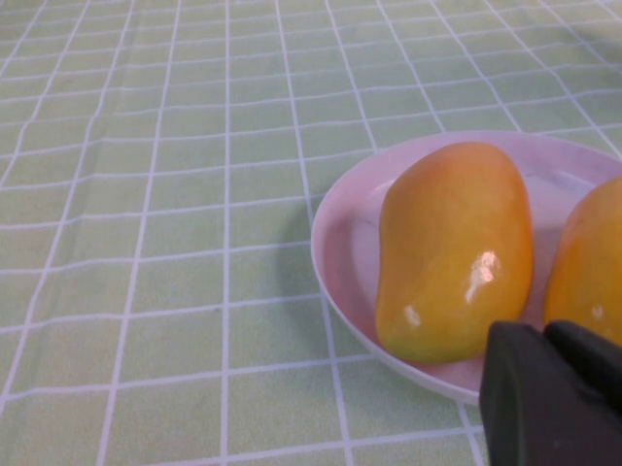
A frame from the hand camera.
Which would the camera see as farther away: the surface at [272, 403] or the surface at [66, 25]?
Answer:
surface at [66, 25]
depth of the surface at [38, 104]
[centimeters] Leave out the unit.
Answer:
45.5
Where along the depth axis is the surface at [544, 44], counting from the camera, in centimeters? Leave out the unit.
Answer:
47.7
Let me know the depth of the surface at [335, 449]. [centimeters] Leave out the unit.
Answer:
23.1
